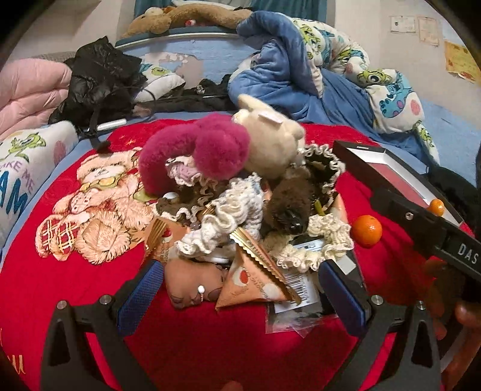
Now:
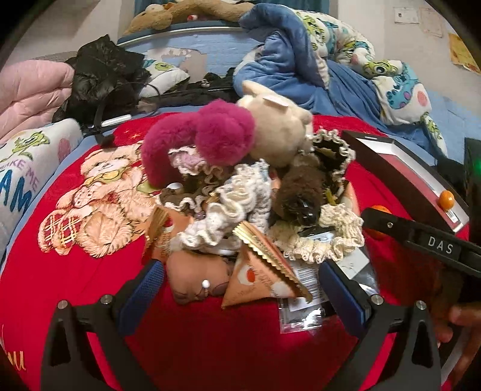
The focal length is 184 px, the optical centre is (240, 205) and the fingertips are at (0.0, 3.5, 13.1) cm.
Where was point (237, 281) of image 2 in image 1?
[231, 283]
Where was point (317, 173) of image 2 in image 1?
[307, 185]
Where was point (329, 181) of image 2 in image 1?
[319, 192]
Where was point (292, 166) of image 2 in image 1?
[284, 178]
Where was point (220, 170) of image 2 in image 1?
[215, 182]
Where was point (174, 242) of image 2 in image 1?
[172, 251]
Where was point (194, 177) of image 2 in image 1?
[190, 187]
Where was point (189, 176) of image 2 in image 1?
[185, 186]
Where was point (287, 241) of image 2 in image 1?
[281, 251]
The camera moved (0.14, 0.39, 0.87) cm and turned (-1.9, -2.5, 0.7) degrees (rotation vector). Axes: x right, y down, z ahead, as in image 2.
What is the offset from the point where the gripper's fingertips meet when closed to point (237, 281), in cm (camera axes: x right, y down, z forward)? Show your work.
Match in image 1: (231, 283)
Lens distortion: small
Corrected for the turn = (231, 283) rotated by (1.9, 2.5, -0.7) degrees = (240, 276)
Parallax in y = 276 - 281 = -5 px, too small to triangulate
Depth ≈ 9.6 cm
Right of the camera ≈ -0.2 cm
Down from the camera ≈ 4.2 cm
From the fingertips = (right, down, depth) - fingertips = (-0.2, 4.2, 9.6) - (0.0, 3.5, 13.1) = (-0.2, 0.7, -3.5) cm
Would the fingertips close on that exact spot? maybe
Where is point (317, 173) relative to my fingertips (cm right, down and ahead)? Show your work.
Match in image 1: (307, 185)
Lens distortion: small
Corrected for the turn = (307, 185) rotated by (1.9, 2.5, -0.7) degrees = (316, 178)
Parallax in y = 178 - 173 = 5 px, too small to triangulate
Depth ≈ 13.4 cm
Right of the camera ≈ 6.0 cm
Down from the camera ≈ -2.5 cm
From the fingertips = (right, down, depth) - fingertips = (6.0, -2.5, 13.4) - (0.0, 3.5, 13.1) = (6.0, -6.0, 0.3) cm
Would the fingertips close on that exact spot? no
